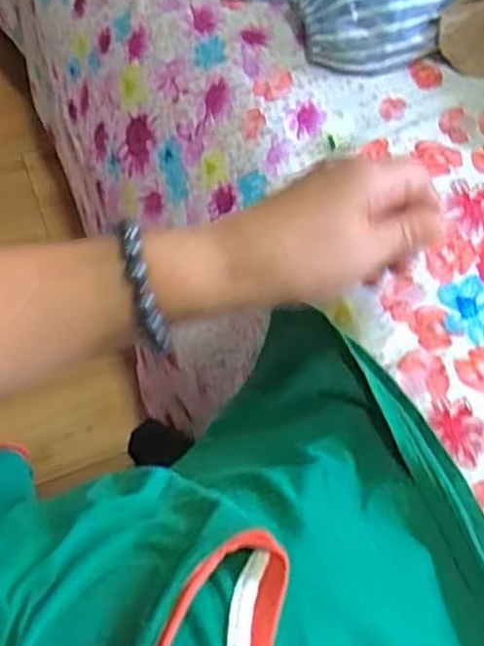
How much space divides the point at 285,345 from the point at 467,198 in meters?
0.16

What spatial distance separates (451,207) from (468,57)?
0.13 m

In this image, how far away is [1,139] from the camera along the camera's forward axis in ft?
3.33

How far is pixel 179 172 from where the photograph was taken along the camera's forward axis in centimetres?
54.5

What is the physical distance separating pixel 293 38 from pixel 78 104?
244 millimetres

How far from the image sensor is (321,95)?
0.52m

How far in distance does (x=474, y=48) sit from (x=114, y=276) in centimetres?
36.7

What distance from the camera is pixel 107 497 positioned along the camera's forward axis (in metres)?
0.40

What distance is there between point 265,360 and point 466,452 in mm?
134

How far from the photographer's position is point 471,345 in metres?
0.44

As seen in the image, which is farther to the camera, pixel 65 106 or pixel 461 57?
pixel 65 106

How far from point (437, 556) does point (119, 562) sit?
0.541ft

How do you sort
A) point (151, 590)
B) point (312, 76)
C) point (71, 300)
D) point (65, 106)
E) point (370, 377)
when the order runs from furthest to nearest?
1. point (65, 106)
2. point (312, 76)
3. point (370, 377)
4. point (151, 590)
5. point (71, 300)

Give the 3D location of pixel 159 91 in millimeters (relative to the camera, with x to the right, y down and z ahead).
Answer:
(-66, -186, 556)

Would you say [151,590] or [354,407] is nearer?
[151,590]

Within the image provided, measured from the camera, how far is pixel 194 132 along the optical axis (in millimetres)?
536

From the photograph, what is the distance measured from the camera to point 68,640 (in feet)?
1.07

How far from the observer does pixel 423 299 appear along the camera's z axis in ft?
1.48

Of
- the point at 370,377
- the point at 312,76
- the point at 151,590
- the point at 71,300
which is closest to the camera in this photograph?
the point at 71,300

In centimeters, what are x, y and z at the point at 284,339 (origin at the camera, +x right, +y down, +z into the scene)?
(2.7, 1.0, 46.5)

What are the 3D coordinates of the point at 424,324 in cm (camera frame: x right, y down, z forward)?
(11.0, 0.0, 44.5)

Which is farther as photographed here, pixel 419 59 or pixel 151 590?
pixel 419 59

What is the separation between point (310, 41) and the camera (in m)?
0.51
